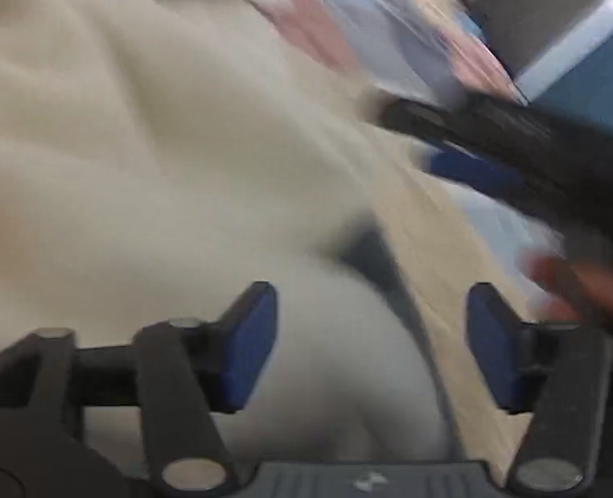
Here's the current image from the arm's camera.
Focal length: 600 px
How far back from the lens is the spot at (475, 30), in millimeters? 1231 millimeters
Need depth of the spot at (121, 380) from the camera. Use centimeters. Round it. 10 centimeters
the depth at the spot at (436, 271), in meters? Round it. 0.52 meters
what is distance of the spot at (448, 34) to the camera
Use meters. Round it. 1.06 meters
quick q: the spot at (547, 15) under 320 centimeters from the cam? yes
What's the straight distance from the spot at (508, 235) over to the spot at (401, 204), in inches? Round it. 8 inches
